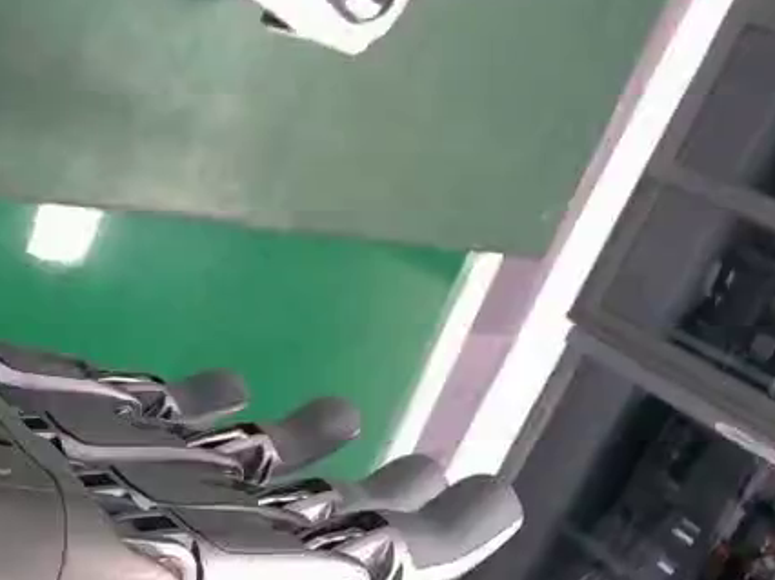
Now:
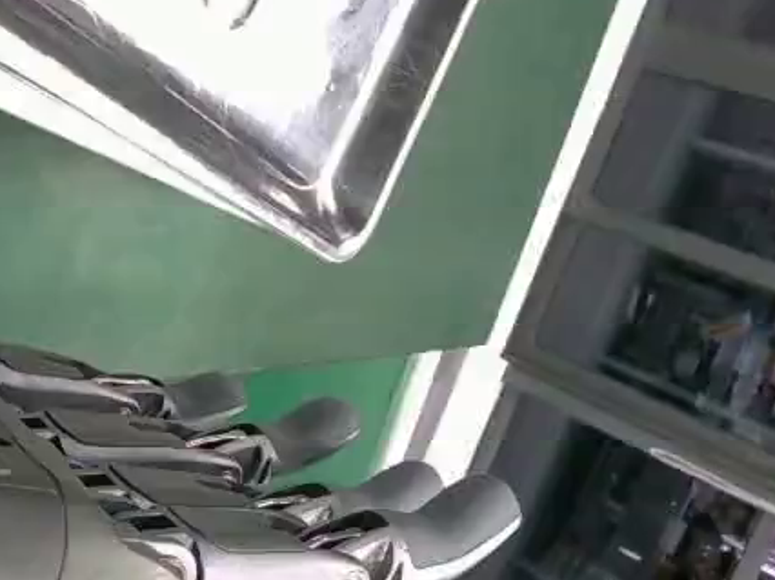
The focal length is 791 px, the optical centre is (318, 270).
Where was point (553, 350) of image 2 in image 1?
[622, 315]
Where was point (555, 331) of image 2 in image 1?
[626, 299]
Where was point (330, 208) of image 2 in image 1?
out of view
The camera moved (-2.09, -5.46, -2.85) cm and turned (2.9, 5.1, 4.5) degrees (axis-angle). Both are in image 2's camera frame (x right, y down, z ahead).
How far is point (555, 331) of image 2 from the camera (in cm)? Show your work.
In image 1: (626, 299)
Lens distortion: small
Corrected for the turn = (626, 299) rotated by (-2.9, -5.1, -4.5) degrees = (551, 317)
Disparity in y = 317 - 331 = -14 px
Pixels from centre = 317 - 270 = 47 px
Depth = (focal length * move down - pixels from centre * move ahead) / disparity = (791 * (-5.46) - 47 * (-2.85)) / (-14) = (-4318.86 - (-133.95)) / (-14) = -4184.91 / (-14) = 298.9 cm
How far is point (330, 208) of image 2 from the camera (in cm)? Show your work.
In image 1: out of view, so can't triangulate
Depth by eye: about 26.2 cm
